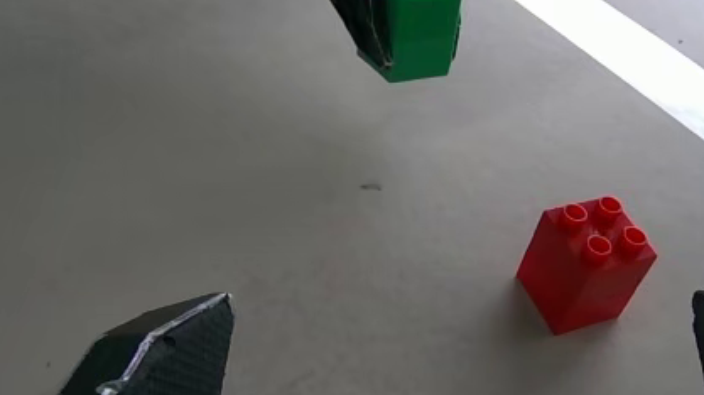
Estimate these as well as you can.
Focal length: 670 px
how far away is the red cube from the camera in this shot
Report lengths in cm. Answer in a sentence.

The depth is 22.0 cm.

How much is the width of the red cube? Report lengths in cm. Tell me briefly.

About 4.6 cm, judging by the image.

